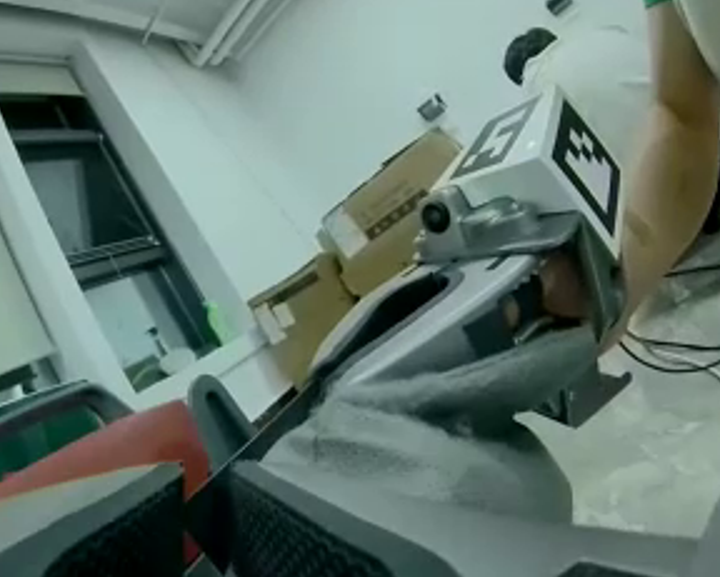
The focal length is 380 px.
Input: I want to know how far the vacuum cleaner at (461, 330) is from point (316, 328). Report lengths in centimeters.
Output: 137.8 centimeters
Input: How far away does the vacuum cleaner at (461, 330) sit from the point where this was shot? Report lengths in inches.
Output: 6.3 inches
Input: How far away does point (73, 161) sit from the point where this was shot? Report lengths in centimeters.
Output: 154.9 centimeters
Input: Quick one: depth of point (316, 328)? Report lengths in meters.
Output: 1.516 meters
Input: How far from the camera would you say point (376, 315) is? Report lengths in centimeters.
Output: 21.5 centimeters
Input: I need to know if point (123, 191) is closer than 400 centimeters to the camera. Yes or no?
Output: yes
